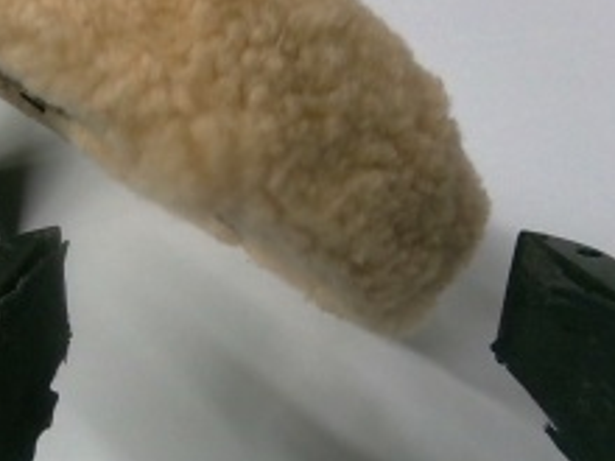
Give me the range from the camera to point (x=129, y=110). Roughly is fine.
7 centimetres
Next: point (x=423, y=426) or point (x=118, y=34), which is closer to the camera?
Point (x=118, y=34)
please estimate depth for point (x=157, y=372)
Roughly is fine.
16 centimetres
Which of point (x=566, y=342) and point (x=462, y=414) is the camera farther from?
Point (x=462, y=414)
